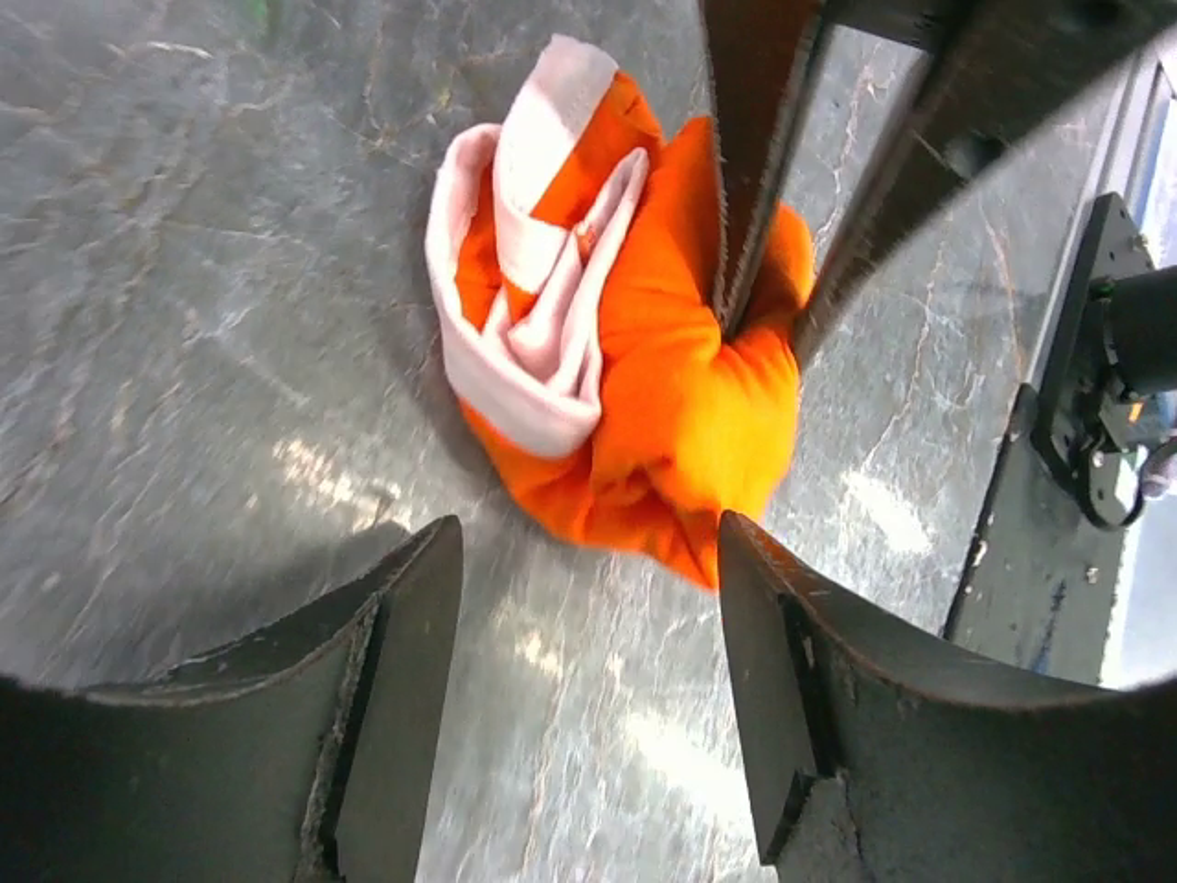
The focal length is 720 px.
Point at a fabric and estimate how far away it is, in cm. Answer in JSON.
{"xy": [628, 424], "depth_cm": 14.8}
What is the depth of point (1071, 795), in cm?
4.5
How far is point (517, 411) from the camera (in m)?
0.15
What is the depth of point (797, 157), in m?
0.26
